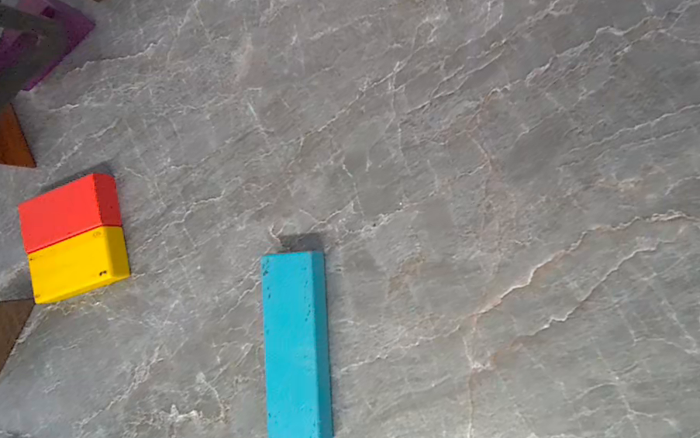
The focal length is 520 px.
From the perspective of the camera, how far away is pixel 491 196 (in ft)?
0.806

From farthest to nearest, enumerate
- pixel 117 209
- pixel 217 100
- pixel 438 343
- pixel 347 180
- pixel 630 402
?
pixel 117 209
pixel 217 100
pixel 347 180
pixel 438 343
pixel 630 402

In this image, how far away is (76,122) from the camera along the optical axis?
0.348 meters

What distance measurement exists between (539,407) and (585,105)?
0.132 meters

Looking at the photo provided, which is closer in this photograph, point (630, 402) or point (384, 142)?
point (630, 402)

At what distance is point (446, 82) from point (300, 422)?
6.82 inches

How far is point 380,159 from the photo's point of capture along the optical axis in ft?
0.882

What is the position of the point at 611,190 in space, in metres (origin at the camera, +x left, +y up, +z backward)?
(-0.120, 0.012, -0.225)

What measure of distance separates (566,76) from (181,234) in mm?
222

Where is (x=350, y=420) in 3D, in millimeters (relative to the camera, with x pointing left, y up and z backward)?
(-2, -96, -267)

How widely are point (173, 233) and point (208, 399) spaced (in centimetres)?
8.9

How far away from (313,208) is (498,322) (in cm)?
11.0

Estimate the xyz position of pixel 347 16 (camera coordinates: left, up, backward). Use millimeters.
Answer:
(-1, 100, -280)

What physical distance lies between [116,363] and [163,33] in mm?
183

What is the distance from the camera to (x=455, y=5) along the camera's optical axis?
0.847 feet

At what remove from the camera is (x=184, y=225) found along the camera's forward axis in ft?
1.025

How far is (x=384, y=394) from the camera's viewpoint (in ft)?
0.856

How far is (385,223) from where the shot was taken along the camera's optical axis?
26.6cm

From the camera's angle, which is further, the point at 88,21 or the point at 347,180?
the point at 88,21

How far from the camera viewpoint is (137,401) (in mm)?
318

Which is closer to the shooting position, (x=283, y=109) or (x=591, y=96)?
(x=591, y=96)

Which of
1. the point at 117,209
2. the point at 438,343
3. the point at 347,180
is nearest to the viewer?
the point at 438,343

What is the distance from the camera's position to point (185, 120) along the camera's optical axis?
0.316 metres
